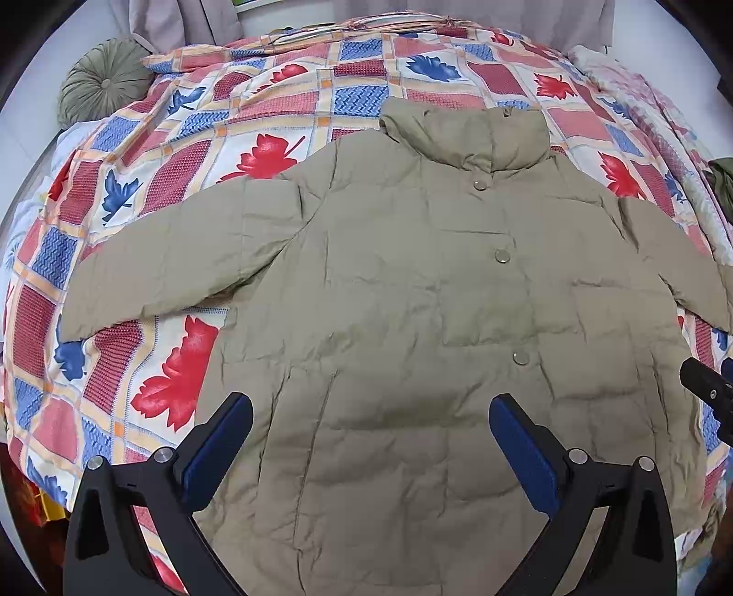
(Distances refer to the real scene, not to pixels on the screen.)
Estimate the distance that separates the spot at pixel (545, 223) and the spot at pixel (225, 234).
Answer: About 355 mm.
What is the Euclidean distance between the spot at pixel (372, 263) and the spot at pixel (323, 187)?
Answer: About 116 mm.
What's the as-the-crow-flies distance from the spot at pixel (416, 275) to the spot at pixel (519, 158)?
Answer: About 228 mm.
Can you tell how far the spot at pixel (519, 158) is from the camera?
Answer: About 289 mm.
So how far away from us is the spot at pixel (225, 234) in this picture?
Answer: About 263 mm.
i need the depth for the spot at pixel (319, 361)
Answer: About 221 mm.
